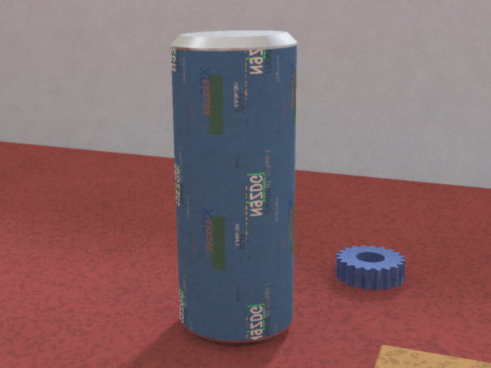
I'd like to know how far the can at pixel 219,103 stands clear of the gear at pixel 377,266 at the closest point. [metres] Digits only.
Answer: 0.046
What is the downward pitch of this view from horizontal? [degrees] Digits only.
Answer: 16
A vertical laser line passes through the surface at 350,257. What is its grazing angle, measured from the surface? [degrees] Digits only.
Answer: 90
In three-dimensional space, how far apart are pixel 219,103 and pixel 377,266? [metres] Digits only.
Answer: 0.142
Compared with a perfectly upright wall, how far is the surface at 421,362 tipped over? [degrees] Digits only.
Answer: 90
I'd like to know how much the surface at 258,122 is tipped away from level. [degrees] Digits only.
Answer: 90
